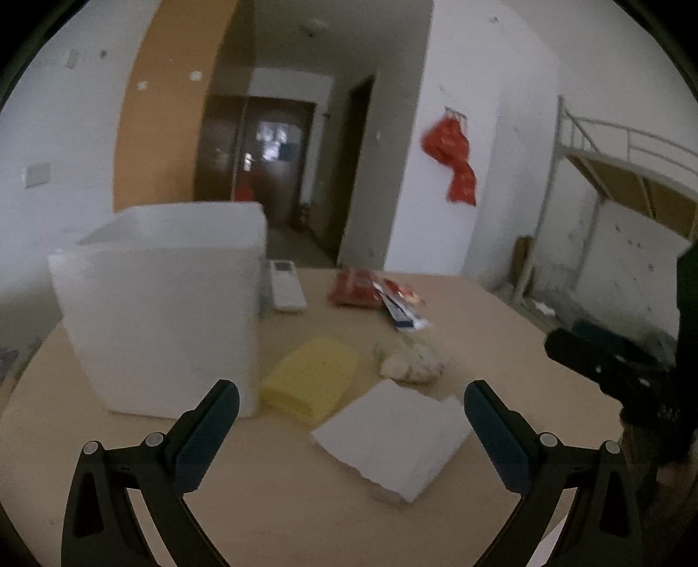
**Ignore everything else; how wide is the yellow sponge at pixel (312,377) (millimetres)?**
67 mm

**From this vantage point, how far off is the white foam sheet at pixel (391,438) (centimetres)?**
21.2 cm

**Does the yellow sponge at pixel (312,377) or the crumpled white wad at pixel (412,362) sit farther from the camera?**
the crumpled white wad

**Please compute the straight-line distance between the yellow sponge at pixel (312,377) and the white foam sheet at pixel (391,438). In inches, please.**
3.6 in

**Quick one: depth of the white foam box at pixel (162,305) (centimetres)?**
14.2 cm

